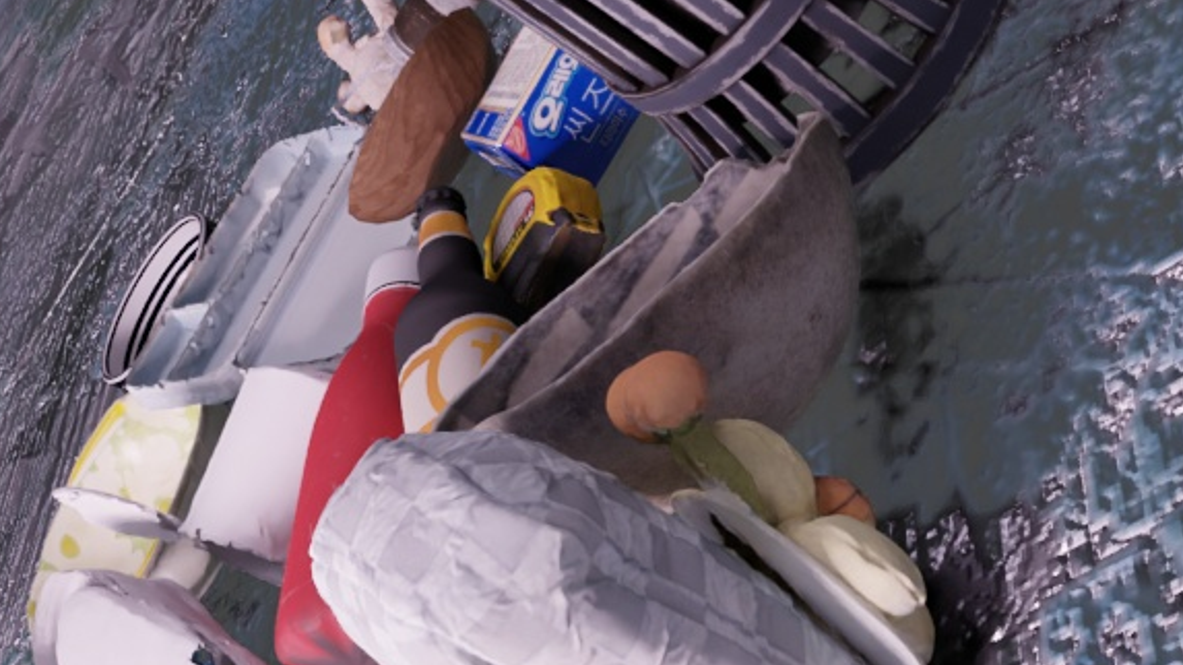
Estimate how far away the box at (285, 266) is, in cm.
104.2
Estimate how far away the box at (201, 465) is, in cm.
94.1
